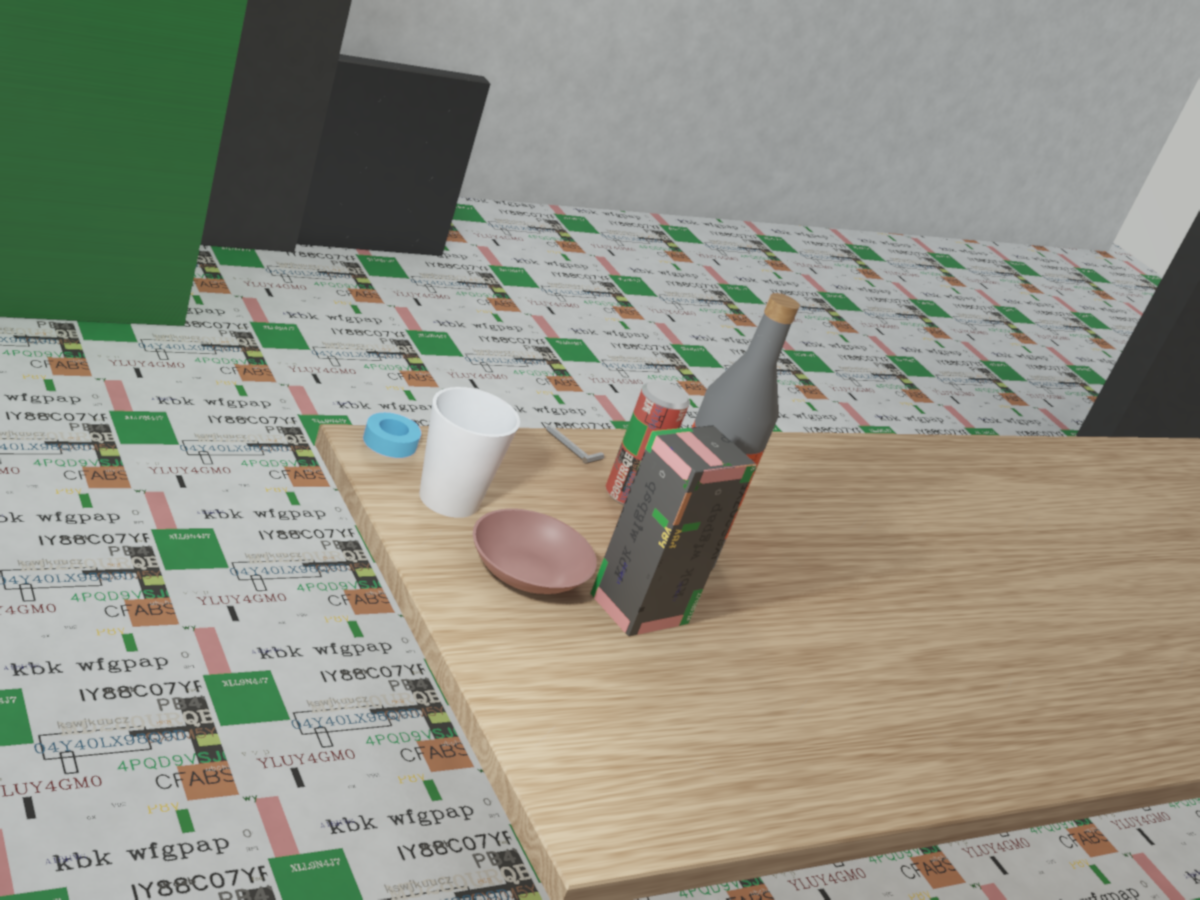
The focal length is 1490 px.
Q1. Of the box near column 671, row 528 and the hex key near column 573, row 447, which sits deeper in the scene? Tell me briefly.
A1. The hex key is more distant.

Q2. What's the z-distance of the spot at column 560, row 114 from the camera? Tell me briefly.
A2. Around 14.9 ft.

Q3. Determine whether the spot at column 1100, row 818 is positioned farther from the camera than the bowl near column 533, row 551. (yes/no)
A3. yes

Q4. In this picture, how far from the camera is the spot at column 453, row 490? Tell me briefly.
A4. Maybe 4.8 ft.

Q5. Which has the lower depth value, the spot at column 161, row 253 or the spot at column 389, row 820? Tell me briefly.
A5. The spot at column 389, row 820, it seems.

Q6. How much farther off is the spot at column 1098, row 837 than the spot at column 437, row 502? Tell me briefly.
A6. That's about 4.4 ft.

